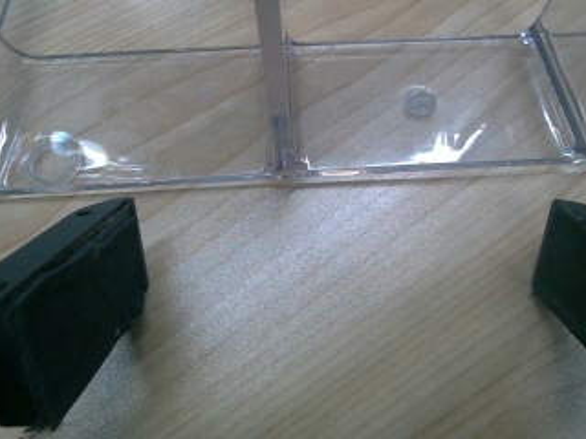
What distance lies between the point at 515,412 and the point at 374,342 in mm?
34

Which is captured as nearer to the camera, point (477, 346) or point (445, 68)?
point (477, 346)

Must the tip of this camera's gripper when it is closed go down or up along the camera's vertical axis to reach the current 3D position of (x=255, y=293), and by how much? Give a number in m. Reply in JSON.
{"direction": "down", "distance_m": 0.022}

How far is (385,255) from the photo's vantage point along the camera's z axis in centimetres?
9.9

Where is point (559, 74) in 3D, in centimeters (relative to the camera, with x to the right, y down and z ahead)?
(8.3, -4.6, 11.9)

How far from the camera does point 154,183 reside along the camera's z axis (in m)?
0.109

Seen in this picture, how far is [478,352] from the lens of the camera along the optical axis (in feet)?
0.292

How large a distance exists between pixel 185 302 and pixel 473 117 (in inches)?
3.72

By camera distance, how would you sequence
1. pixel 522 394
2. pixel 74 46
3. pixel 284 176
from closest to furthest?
pixel 522 394 < pixel 284 176 < pixel 74 46

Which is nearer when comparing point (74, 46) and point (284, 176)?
point (284, 176)

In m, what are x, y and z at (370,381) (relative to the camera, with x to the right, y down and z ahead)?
(0.017, 0.036, 0.088)

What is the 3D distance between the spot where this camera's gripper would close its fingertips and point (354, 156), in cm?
1.5

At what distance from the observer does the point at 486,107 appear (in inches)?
4.53

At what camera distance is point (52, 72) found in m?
0.125

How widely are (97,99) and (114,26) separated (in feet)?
0.098

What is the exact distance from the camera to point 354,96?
0.118 m

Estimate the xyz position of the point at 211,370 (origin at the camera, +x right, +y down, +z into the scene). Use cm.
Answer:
(-1.8, 3.4, 9.0)

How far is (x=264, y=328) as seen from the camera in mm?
93

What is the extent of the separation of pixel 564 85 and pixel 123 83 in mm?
135

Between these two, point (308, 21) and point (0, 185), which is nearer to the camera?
point (0, 185)

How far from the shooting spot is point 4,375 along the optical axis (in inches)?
2.22

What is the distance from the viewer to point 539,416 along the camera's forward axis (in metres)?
0.083

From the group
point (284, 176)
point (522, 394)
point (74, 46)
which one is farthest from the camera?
point (74, 46)

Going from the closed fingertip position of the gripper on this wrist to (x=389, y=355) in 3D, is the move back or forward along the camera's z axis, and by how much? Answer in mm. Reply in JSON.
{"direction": "back", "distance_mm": 18}

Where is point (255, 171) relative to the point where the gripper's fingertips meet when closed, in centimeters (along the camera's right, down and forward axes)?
(-2.1, -0.9, 0.2)

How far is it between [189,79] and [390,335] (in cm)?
9.3

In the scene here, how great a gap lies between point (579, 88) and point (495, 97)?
2.7cm
